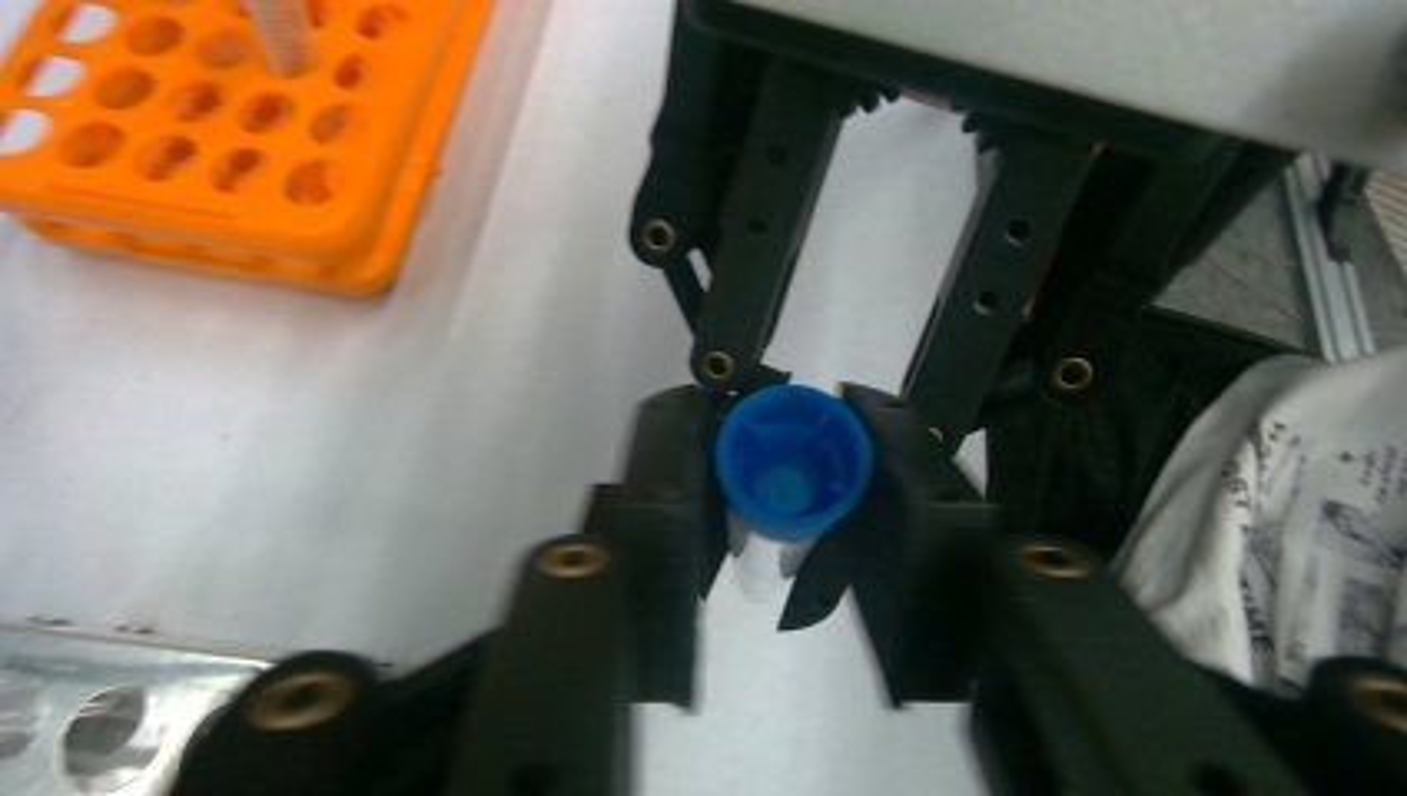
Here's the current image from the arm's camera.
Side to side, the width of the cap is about 1.9 cm.
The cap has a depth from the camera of 9.6 cm.
